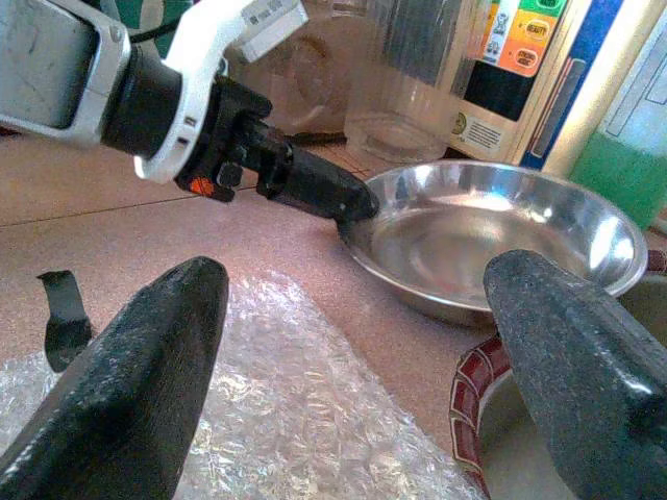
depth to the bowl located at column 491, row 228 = 28.7 cm
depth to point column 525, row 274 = 8.3 cm
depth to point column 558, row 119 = 29.8 cm
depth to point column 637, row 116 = 25.3 cm
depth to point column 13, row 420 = 12.8 cm
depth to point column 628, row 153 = 26.1 cm
